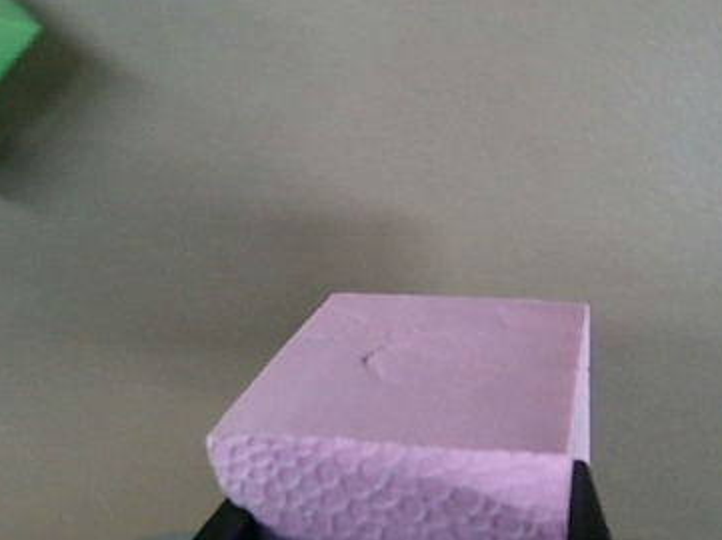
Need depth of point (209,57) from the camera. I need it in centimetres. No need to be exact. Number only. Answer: 26
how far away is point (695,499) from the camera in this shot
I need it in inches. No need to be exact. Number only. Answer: 11
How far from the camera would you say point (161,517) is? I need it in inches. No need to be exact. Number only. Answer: 12
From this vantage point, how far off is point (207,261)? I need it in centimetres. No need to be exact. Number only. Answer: 28
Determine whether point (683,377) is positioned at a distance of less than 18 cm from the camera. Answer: No.
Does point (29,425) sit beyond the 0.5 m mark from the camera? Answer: No.
